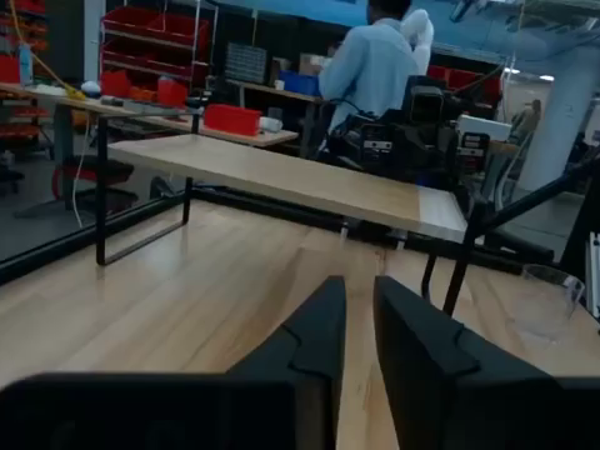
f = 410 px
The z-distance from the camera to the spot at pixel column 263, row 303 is 0.49 m.
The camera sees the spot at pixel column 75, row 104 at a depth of 2.16 m.
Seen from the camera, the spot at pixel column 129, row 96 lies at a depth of 2.65 m.
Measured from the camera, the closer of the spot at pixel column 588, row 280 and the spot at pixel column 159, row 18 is the spot at pixel column 588, row 280.
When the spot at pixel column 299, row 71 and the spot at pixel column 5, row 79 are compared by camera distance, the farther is the spot at pixel column 299, row 71.
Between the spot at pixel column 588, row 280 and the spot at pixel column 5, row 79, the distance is 2.90 m.
